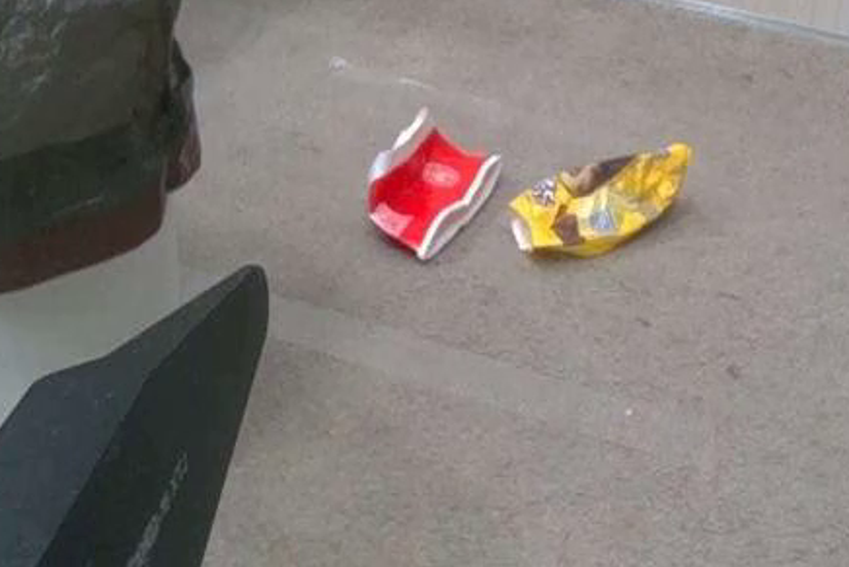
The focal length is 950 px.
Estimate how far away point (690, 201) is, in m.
1.025
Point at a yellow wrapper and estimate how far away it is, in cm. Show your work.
Position in the image: (579, 213)
Endpoints: (515, 232), (680, 184)
Size in pixels = √((680 - 515)² + (232 - 184)²) = 172 px
True size ≈ 18.2 cm
Depth = focal length × true size / size in pixels = 950 × 18.2 / 172 = 100.5 cm
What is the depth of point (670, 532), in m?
0.662
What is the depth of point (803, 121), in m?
1.203
